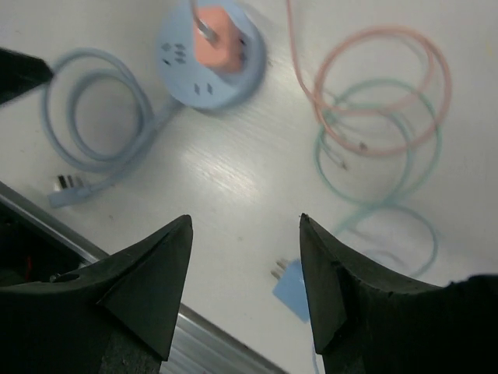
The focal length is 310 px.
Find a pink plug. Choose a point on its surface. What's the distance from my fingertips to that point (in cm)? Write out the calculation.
Where the fingertips would meet: pixel (244, 223), depth ~ 14.9 cm
Pink plug: pixel (219, 54), depth ~ 23.6 cm
Forward = object depth - fingertip depth = 23.6 - 14.9 = 8.7 cm
Right of the fingertips ~ -2.3 cm
Down from the fingertips ~ -11.9 cm
Total distance = sqrt(forward**2 + right**2 + down**2) = sqrt(8.7**2 + (-2.3)**2 + (-11.9)**2) = 14.9 cm
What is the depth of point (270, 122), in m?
0.306
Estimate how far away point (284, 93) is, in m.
0.298
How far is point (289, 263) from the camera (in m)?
0.322
